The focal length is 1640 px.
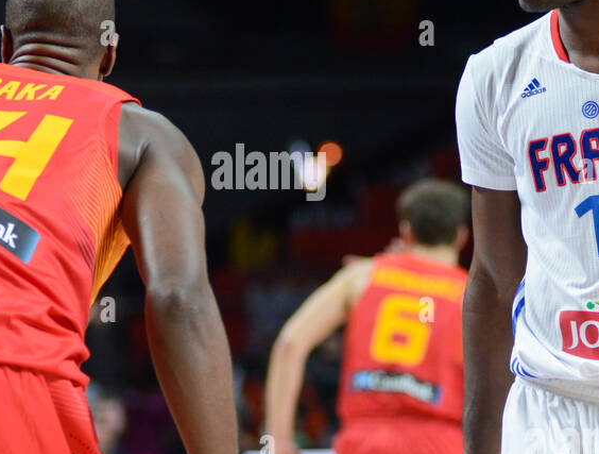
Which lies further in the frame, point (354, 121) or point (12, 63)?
point (354, 121)

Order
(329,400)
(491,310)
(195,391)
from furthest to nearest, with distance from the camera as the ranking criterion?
(329,400) → (491,310) → (195,391)

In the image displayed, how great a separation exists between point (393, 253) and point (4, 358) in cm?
394

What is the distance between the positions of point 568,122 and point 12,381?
1.17 m

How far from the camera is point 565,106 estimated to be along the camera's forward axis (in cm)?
315

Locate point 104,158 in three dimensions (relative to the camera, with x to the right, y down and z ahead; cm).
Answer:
(-35, -12, 297)

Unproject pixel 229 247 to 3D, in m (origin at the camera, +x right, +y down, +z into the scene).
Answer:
(-0.67, 0.19, 15.70)

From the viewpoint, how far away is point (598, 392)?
304cm

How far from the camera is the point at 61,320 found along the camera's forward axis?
2895mm

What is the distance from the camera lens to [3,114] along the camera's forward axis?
9.82ft

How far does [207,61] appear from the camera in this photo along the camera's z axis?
50.4 ft

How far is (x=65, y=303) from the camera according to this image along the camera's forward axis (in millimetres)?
2899

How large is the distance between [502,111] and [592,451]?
706 mm

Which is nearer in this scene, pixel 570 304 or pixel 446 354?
pixel 570 304

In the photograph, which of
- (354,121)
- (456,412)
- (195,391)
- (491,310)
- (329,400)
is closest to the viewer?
(195,391)

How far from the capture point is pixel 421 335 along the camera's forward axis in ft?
20.7

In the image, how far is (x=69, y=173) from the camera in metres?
2.93

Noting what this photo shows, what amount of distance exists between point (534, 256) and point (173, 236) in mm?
735

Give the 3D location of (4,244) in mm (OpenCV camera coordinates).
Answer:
(-514, 30, 2854)

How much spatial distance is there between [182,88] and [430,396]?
9.44 meters

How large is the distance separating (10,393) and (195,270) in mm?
388

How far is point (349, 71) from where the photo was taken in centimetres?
1556

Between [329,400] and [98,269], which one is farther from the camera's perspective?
[329,400]
